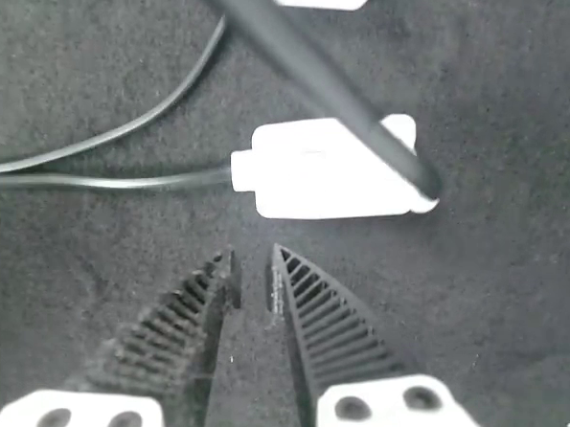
How far does pixel (118,288) lie from the point of view of this shot?
A) 28.8 cm
B) 16.1 cm

B

How far does the white connector near (317,170) lie from the point of view of this shot?
A) 29.0 cm
B) 42.0 cm
C) 20.1 cm
D) 13.9 cm

D

How far does pixel (44,258) lie from the point of view of this shot?
A) 15.7 cm
B) 8.8 cm

A

